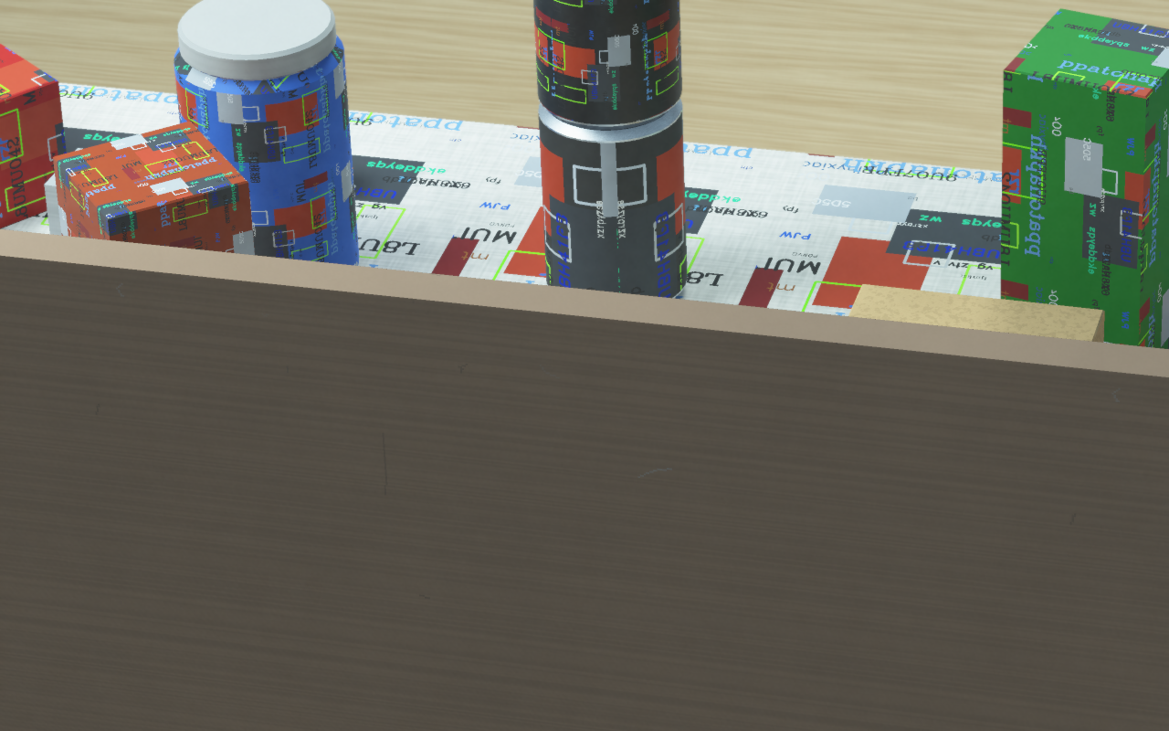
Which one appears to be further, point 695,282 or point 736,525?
point 695,282

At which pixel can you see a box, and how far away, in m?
[1090,174], 2.149 m

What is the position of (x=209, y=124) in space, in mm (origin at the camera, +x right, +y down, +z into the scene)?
(-192, -123, 2280)

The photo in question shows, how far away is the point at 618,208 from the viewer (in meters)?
2.28

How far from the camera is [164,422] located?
1.78 m

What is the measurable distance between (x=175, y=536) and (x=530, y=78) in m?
2.71

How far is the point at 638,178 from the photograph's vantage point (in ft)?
7.45

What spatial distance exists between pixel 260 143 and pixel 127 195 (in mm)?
223

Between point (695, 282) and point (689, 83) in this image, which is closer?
point (695, 282)

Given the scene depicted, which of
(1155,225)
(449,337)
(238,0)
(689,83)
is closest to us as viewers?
(449,337)

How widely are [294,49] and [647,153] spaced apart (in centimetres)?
18.7

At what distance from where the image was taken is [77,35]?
461.3 centimetres

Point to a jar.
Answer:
(276, 118)

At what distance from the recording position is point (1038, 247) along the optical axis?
2.18 meters

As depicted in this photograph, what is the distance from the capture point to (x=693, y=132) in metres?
4.38

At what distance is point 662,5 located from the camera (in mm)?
2232

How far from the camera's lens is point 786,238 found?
93.64 inches

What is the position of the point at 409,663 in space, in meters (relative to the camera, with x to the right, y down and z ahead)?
(-0.071, 0.121, 1.811)

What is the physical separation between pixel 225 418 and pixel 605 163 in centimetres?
53.0
